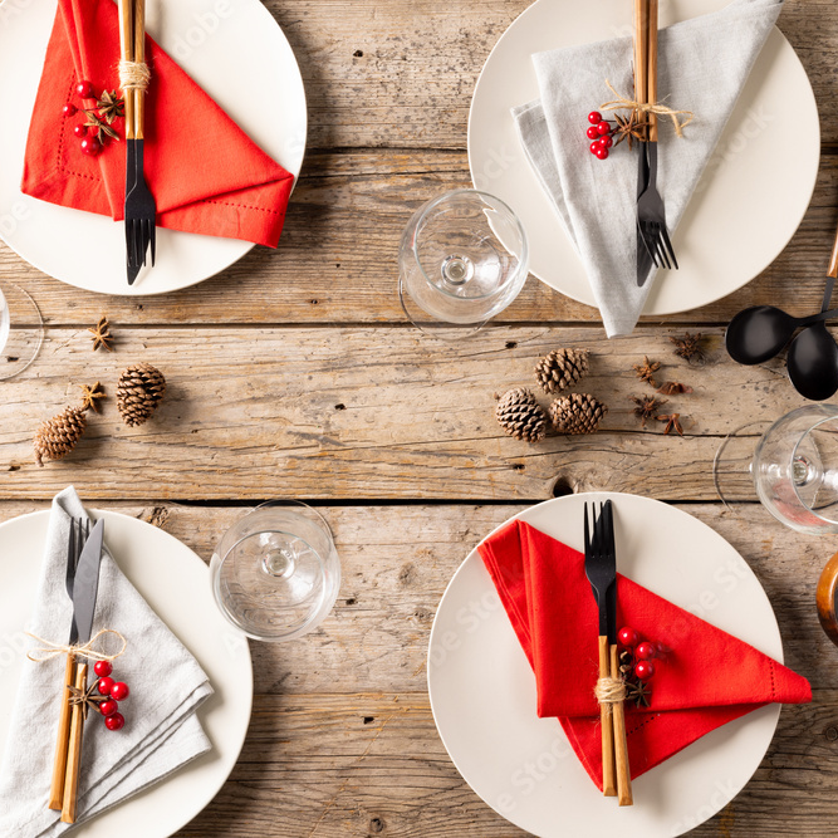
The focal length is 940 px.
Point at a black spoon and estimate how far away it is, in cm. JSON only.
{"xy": [780, 324], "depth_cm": 72.3}
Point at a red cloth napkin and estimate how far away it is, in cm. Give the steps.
Pixel: (573, 663)
Endpoints: (478, 550), (804, 701)
Span in the image = √((804 - 478)² + (701 - 550)²) = 359 px
True span ≈ 25.7 cm
Distance from the camera = focal length · true span / span in the image = 940 · 25.7 / 359 = 67.3 cm
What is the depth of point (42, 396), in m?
0.733
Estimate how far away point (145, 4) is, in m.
0.699
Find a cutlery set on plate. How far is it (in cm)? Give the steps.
Pixel: (608, 646)
Endpoints: (598, 505), (618, 804)
Span in the image = √((618 - 598)² + (804 - 505)²) = 300 px
True span ≈ 21.4 cm
Distance from the camera = focal length · true span / span in the image = 940 · 21.4 / 300 = 67.1 cm
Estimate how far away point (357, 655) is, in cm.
72.1
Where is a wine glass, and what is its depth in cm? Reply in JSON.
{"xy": [813, 469], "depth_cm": 68.8}
